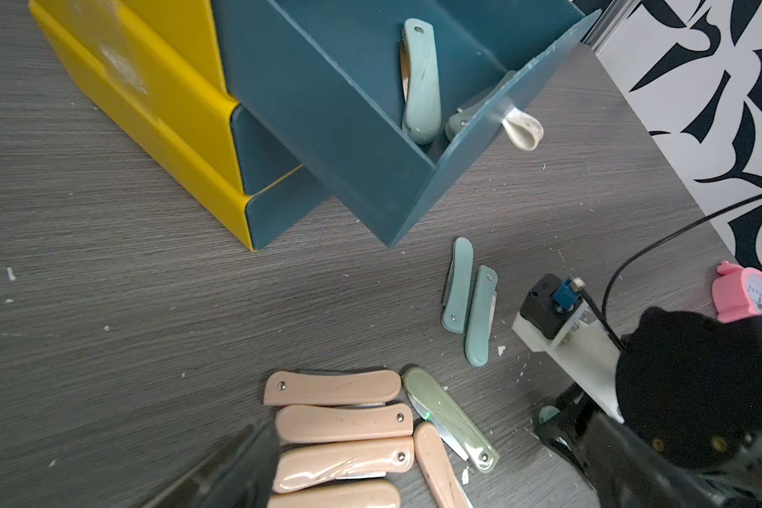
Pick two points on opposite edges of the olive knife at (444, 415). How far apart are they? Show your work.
True span ≈ 10.5 cm
Edges: (402, 369), (493, 468)
Span in the image = √((493 − 402)² + (468 − 369)²) = 134 px
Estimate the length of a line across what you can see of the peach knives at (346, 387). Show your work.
True span ≈ 10.1 cm
Edges: (264, 389), (401, 387)
Span in the image = √((401 − 264)² + (389 − 387)²) = 137 px
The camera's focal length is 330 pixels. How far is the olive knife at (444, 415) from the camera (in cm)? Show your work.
Depth = focal length × true span ÷ span in the image = 330 × 10.5 ÷ 134 = 25.9 cm
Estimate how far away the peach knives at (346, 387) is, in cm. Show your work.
Depth = focal length × true span ÷ span in the image = 330 × 10.1 ÷ 137 = 24.3 cm
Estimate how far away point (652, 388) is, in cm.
13.7
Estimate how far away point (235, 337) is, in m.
0.25
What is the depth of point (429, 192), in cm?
12.2
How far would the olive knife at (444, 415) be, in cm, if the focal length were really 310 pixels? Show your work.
Depth = focal length × true span ÷ span in the image = 310 × 10.5 ÷ 134 = 24.3 cm
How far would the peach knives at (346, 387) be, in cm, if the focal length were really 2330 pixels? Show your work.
Depth = focal length × true span ÷ span in the image = 2330 × 10.1 ÷ 137 = 171.8 cm
